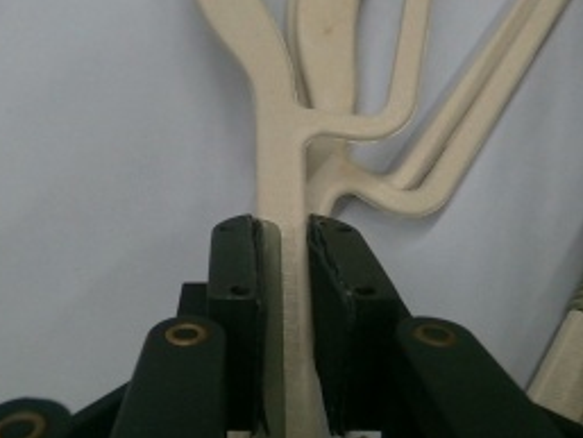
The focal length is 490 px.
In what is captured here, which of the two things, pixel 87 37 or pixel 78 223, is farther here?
pixel 87 37

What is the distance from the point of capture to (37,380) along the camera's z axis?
0.114 metres

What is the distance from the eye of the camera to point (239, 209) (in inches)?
4.96

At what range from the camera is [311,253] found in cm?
9.6

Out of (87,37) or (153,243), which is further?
(87,37)

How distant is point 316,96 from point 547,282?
72mm

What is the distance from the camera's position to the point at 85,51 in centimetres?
14.8

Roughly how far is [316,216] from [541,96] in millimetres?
82

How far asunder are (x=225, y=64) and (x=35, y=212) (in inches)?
2.75

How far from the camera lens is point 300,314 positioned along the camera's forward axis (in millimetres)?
93

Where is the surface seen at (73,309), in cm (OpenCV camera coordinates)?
(-5.6, 2.3, 12.1)

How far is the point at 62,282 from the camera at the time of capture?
12.3 cm

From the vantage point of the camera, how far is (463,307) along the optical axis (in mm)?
124

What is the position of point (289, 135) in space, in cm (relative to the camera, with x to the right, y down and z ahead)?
(-0.1, -1.9, 11.1)

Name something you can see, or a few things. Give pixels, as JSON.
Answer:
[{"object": "cream hanger", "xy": [282, 128]}]

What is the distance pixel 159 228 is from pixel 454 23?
4.12 inches

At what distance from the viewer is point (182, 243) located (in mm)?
127

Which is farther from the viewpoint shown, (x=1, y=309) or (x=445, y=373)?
(x=1, y=309)
